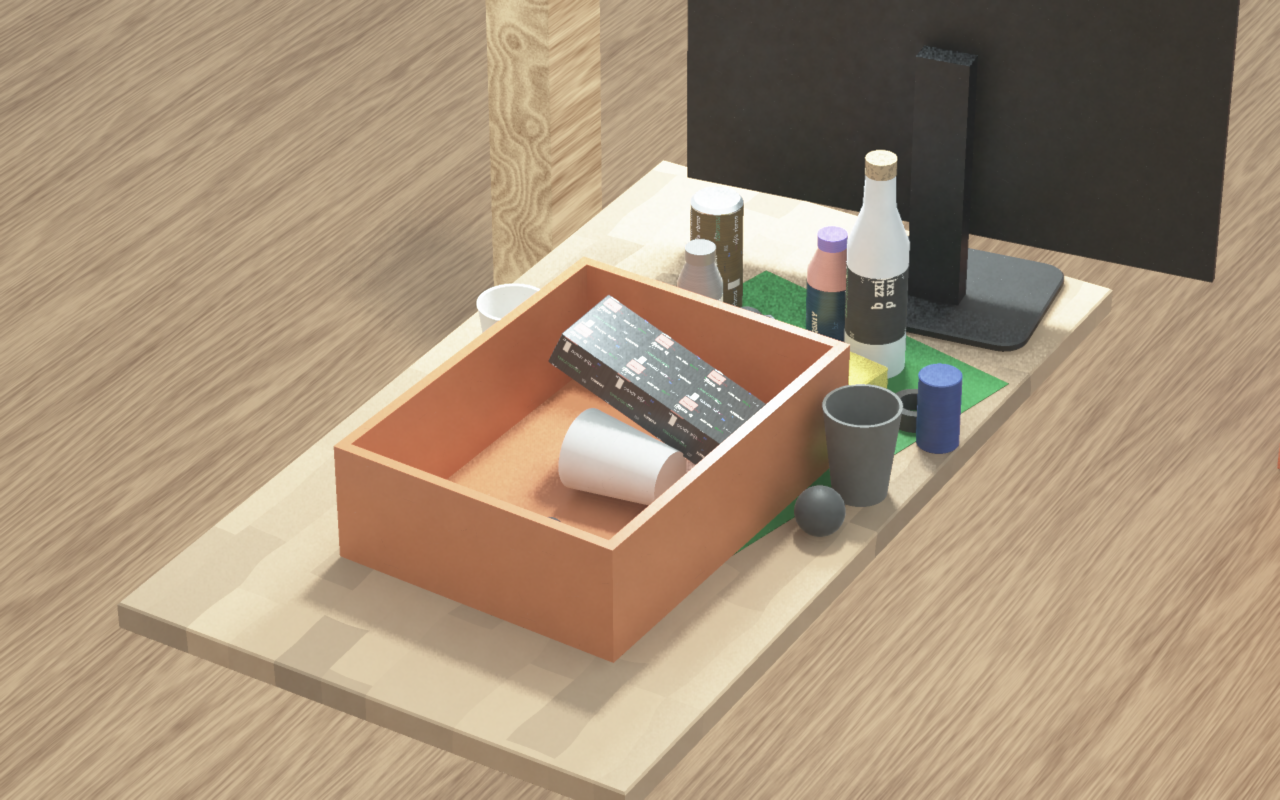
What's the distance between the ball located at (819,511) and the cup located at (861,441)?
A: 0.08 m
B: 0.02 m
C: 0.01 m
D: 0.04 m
A
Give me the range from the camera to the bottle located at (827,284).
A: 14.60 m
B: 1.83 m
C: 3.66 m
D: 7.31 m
C
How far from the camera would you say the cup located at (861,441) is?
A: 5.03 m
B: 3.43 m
B
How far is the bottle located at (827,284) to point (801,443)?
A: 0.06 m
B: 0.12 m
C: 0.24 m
C
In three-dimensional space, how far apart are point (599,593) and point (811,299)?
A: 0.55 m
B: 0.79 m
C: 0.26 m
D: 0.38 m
A
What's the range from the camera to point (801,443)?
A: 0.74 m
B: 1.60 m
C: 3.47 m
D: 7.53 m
C
